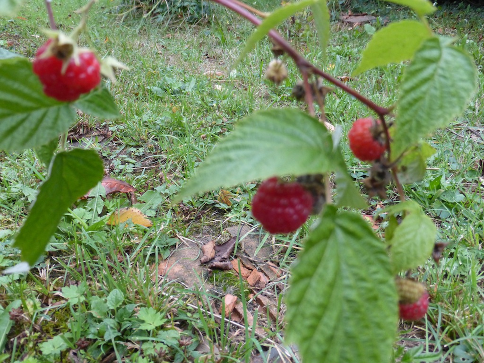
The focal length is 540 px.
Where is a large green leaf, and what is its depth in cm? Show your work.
Location: (266, 152)
Edges: (175, 198), (329, 134)
Span in pixels = sqrt((329 - 175)**2 + (198 - 134)**2) = 167 px
Real span ~ 5.3 cm
Distance = focal length * real span / span in pixels = 540 * 5.3 / 167 = 17.1 cm
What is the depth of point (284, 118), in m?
0.178
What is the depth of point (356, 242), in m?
0.182
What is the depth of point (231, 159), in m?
0.170
